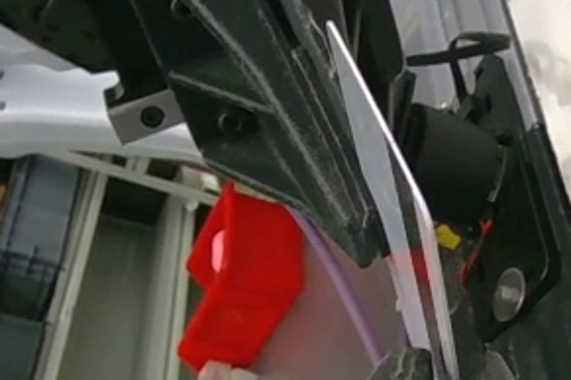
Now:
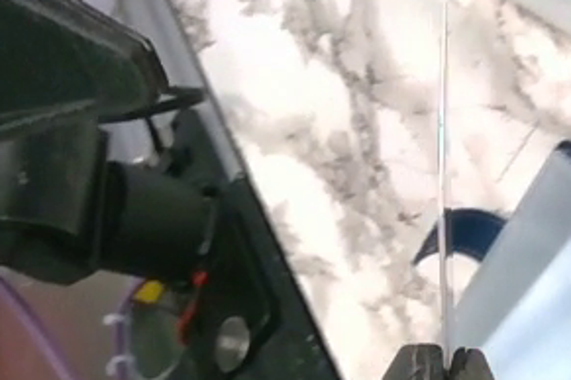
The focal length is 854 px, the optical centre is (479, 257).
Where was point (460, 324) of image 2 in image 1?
out of view
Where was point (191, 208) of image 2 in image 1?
[485, 155]
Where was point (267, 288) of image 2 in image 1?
[550, 243]
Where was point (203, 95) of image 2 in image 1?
[508, 41]
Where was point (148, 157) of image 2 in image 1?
[451, 103]
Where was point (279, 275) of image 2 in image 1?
[564, 230]
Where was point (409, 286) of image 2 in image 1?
out of view
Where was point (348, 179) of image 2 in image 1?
out of view
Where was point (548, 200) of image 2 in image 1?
out of view
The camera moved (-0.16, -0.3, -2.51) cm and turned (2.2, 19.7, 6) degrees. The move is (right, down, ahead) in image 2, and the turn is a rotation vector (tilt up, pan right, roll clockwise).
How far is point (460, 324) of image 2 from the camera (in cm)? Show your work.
In image 1: out of view, so can't triangulate
Estimated depth ≈ 32.3 cm
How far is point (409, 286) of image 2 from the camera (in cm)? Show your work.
In image 1: out of view, so can't triangulate
Estimated depth ≈ 38.5 cm
